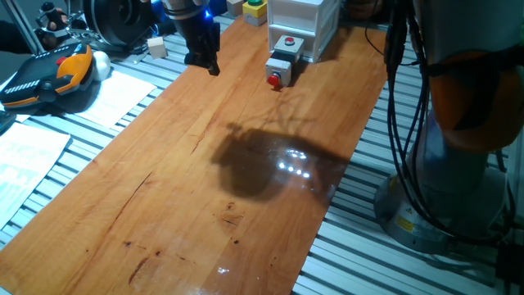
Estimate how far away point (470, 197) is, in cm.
66.3
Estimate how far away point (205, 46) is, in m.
0.757
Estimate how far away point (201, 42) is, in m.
0.754
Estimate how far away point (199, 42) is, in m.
0.749
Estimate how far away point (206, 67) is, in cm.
78.9
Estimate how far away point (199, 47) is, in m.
0.752
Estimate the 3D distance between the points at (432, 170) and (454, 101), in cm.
20.7
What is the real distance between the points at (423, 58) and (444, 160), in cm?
22.5
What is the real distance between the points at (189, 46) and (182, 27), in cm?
4.5
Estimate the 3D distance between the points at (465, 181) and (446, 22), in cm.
30.7
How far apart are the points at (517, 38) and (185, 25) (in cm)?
52.3
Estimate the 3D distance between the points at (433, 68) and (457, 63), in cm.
3.2
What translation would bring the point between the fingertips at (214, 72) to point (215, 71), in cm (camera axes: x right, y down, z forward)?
0.4, 0.2, -2.0
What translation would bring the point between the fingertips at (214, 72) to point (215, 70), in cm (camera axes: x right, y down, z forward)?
0.4, 0.1, -2.1
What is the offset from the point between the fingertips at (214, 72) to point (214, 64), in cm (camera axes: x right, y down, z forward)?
0.2, -1.4, -1.8
